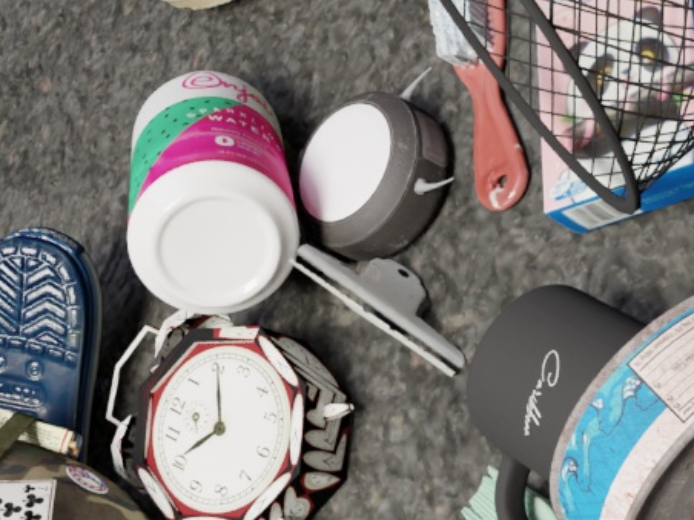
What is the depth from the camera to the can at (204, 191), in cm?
78.6
